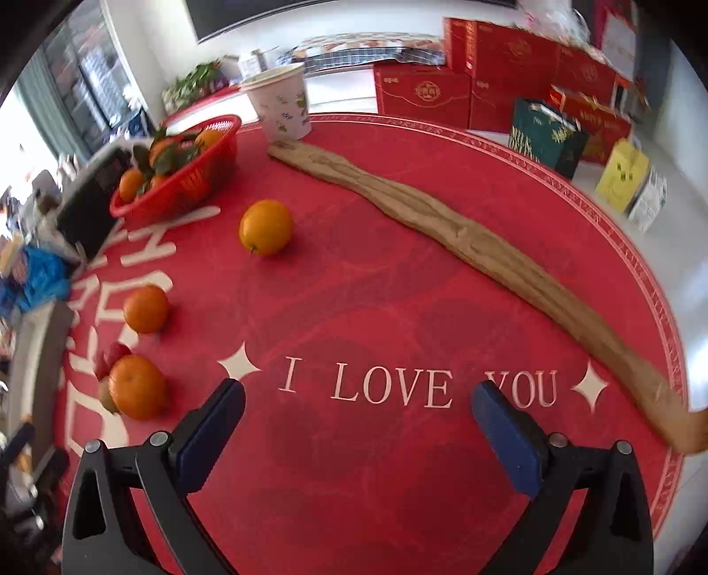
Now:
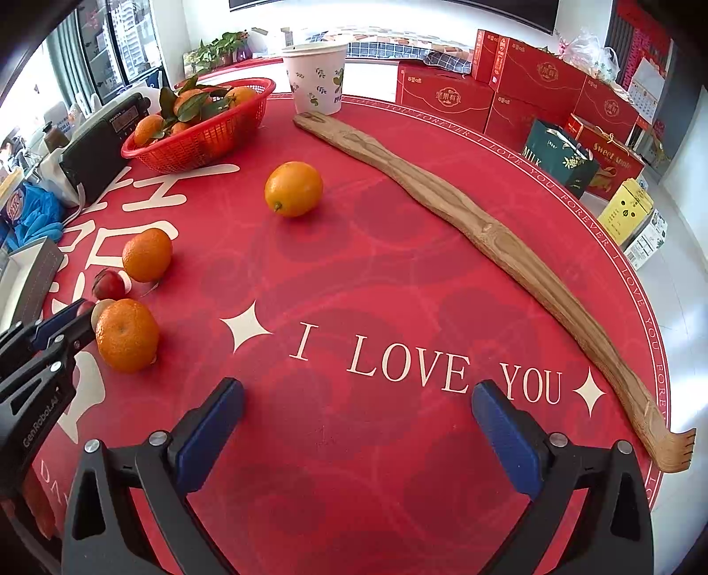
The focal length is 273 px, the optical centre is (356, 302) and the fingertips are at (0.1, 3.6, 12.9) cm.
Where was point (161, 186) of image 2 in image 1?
[152, 236]
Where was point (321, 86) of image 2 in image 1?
[285, 112]
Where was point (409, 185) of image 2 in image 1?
[379, 201]
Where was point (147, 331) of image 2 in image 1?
[153, 379]
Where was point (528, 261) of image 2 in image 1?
[509, 259]
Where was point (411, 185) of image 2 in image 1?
[381, 201]
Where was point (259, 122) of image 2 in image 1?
[233, 159]
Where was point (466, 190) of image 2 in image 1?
[438, 194]
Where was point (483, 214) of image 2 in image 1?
[457, 217]
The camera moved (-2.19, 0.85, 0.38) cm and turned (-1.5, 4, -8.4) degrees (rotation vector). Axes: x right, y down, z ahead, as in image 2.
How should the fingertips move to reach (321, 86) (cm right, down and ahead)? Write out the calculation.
In image 1: (285, 112)
Lens distortion: large, but it has little effect on this depth
Corrected for the turn = (285, 112) rotated by (1.5, -4, 8.4) degrees = (293, 88)
Shift in x = 293 − 321 = -28 px
Pixels from centre = 293 − 356 = -63 px
Depth = (focal length × move right − pixels from centre × move ahead) / shift = (273 × (-2.19) − (-63) × 0.38) / (-28) = (-597.87 − (-23.94)) / (-28) = -573.93 / (-28) = 20.5 cm
Right of the camera ≈ -3.5 cm
Down from the camera ≈ -21.4 cm
From the fingertips = (right, down, depth) − fingertips = (-3.5, -21.4, 20.5) − (0.1, 3.6, 12.9) = (-3.6, -25.0, 7.6) cm
Is that point where the fingertips would close? no
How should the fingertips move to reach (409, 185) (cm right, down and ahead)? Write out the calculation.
In image 1: (379, 201)
Lens distortion: small
Corrected for the turn = (379, 201) rotated by (1.5, -4, 8.4) degrees = (375, 196)
Shift in x = 375 − 409 = -34 px
Pixels from centre = 375 − 356 = 19 px
Depth = (focal length × move right − pixels from centre × move ahead) / shift = (273 × (-2.19) − 19 × 0.38) / (-34) = (-597.87 − 7.22) / (-34) = -605.09 / (-34) = 17.8 cm
Right of the camera ≈ 3.7 cm
Down from the camera ≈ -8.2 cm
From the fingertips = (right, down, depth) − fingertips = (3.7, -8.2, 17.8) − (0.1, 3.6, 12.9) = (3.6, -11.8, 4.9) cm
Is that point where the fingertips would close? no
